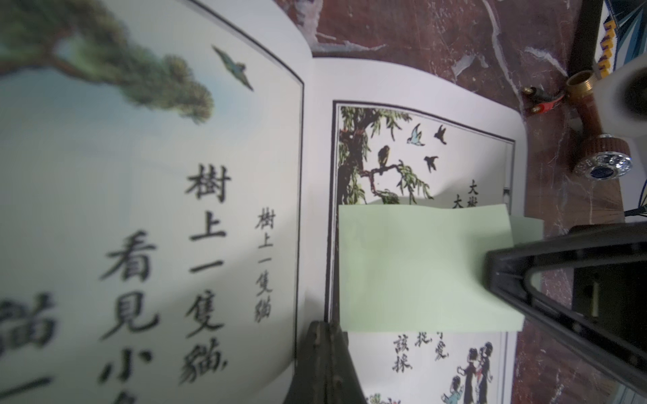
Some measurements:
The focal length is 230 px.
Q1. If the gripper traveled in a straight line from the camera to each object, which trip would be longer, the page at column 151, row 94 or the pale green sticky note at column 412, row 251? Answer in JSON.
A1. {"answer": "the pale green sticky note"}

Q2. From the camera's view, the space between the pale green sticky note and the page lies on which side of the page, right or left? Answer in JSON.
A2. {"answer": "right"}

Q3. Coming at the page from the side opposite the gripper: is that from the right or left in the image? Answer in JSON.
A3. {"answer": "left"}

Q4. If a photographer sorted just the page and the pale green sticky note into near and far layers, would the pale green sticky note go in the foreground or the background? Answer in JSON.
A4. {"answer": "the background"}

